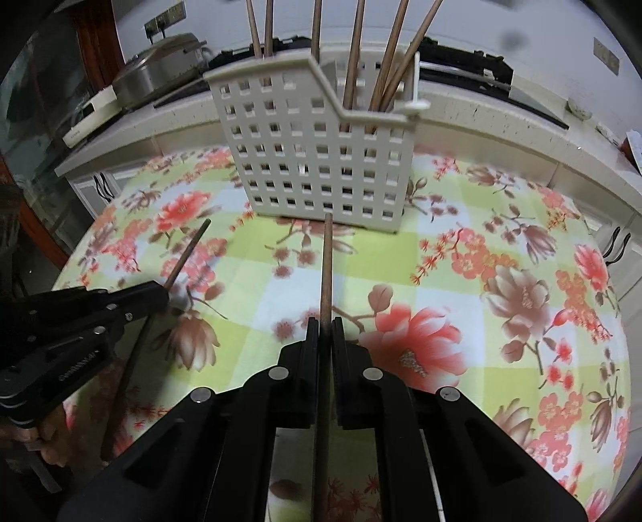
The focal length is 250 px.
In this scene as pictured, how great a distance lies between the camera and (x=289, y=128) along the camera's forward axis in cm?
15.2

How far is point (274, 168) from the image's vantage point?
0.612 feet

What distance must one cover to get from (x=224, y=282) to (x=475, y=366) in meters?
0.205

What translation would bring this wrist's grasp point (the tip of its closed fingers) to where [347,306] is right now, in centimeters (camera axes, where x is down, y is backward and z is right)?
(-0.7, -4.7, 1.7)

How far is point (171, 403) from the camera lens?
0.444 ft

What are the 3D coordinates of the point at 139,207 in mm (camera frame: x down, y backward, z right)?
(-88, -293, -280)

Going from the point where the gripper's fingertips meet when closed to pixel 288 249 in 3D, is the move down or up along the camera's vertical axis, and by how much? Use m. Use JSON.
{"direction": "up", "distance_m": 0.050}

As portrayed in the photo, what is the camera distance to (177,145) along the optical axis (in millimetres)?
379

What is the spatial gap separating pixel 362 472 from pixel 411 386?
0.064 m

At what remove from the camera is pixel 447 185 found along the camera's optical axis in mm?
254

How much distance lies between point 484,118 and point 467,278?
206mm

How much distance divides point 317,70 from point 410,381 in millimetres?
199

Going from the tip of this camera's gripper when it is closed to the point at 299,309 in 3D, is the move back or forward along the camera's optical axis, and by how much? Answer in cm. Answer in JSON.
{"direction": "forward", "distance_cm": 4.8}

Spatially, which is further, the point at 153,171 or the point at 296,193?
the point at 153,171

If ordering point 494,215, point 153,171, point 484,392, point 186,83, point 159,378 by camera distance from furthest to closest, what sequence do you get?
1. point 186,83
2. point 153,171
3. point 494,215
4. point 159,378
5. point 484,392

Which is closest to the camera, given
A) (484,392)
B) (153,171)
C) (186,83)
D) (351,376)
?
(351,376)

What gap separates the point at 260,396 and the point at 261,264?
14.8cm

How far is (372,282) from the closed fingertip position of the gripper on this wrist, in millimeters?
72

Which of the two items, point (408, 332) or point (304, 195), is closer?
point (408, 332)

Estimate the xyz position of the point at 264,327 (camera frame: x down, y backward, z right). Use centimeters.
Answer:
(4.5, -17.0, -4.2)

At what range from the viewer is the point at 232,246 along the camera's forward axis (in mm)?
220

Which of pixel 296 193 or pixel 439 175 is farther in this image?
pixel 439 175

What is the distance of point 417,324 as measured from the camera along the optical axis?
0.162 metres

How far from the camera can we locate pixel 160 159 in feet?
1.289

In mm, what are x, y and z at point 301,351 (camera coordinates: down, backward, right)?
(34, -94, -8)

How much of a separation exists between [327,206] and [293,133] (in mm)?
72

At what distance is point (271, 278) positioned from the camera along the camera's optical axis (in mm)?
196
